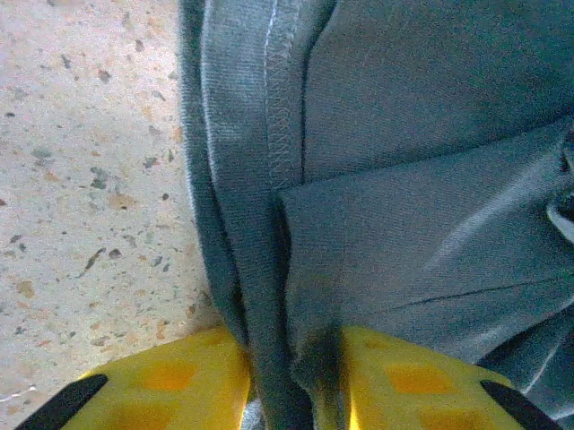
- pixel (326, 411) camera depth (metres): 0.089
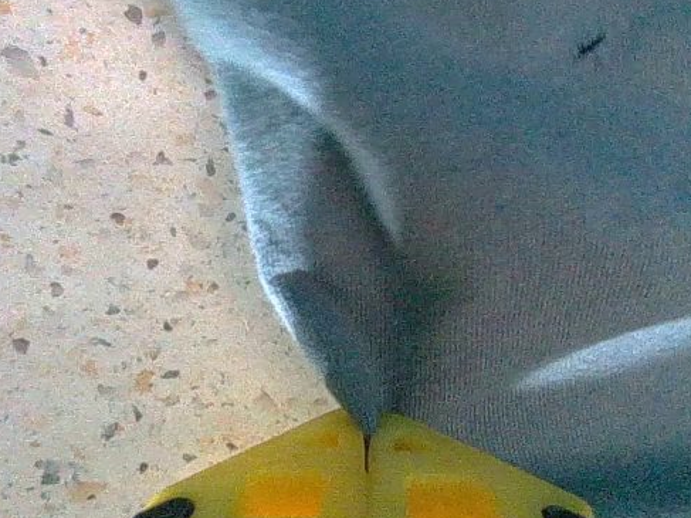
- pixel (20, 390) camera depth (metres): 0.083
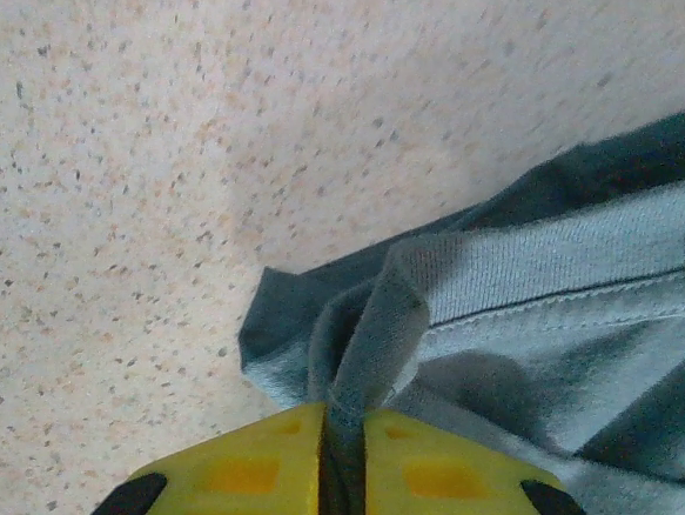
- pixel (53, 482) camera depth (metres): 0.151
